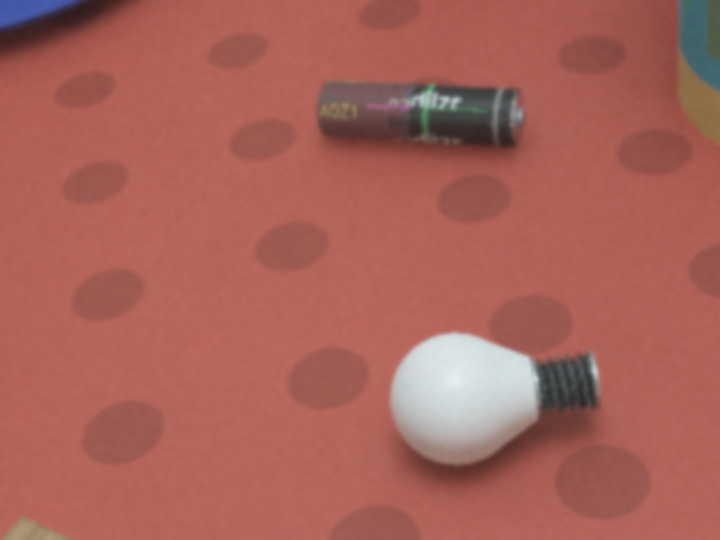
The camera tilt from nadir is 48 deg.
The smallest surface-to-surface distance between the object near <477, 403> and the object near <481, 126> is 7.6 cm.
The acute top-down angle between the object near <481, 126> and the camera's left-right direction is 17 deg.
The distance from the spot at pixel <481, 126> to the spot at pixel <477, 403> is 9.9 cm.
